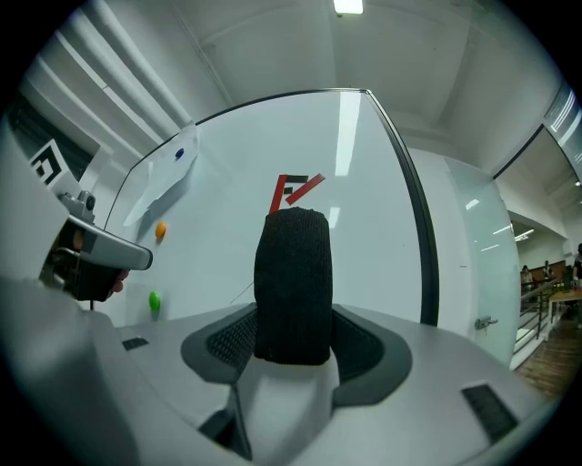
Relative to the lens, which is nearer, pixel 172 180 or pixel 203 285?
pixel 203 285

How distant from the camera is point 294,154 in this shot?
0.573 ft

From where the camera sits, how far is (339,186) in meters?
0.144

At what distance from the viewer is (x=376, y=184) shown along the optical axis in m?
0.136

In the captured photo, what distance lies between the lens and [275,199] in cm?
15.5

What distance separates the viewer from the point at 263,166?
17.9 cm

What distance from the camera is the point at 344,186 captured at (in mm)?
143

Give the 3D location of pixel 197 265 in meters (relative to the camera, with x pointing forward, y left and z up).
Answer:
(0.149, 0.119, -0.037)

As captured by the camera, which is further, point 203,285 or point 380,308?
point 203,285

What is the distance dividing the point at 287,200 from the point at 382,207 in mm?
102

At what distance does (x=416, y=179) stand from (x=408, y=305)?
5.57 inches

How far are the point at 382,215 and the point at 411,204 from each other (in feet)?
0.133

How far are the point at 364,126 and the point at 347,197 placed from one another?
0.146m

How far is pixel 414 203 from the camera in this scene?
119 millimetres

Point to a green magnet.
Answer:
(154, 301)

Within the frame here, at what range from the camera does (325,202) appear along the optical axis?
0.141 m

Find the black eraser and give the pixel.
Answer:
(293, 282)

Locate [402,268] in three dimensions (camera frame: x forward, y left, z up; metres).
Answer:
(0.104, -0.100, -0.030)

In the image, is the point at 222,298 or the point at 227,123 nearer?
the point at 222,298
